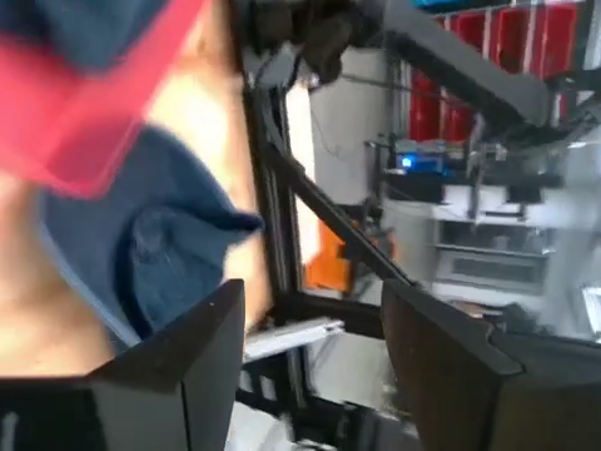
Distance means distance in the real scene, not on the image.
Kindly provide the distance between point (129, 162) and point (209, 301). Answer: 26.7 centimeters
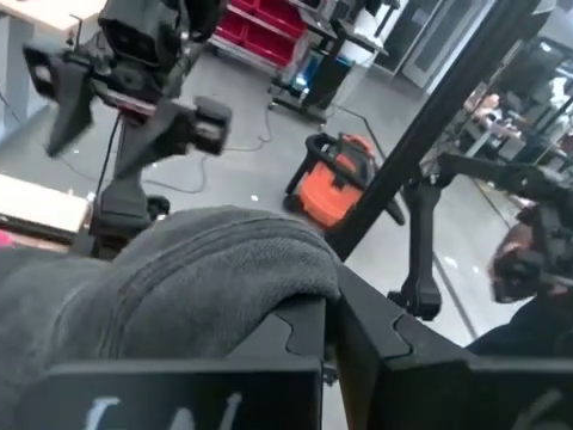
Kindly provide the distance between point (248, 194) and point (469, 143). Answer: 406.2 centimeters
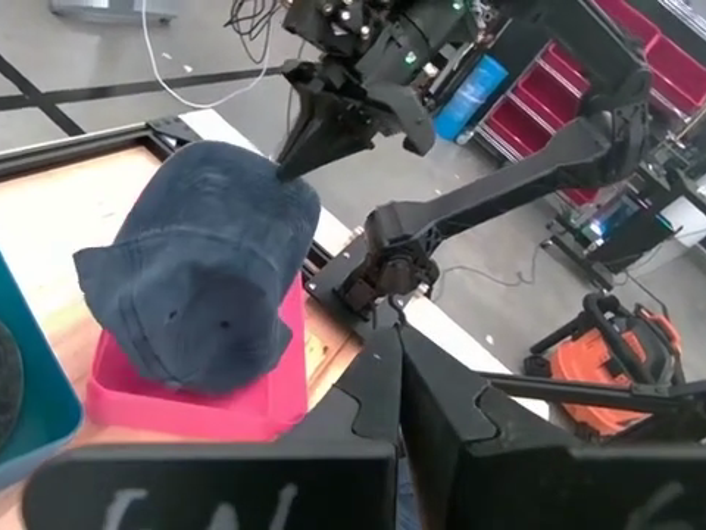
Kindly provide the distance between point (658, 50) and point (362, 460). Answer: 478.5 centimeters
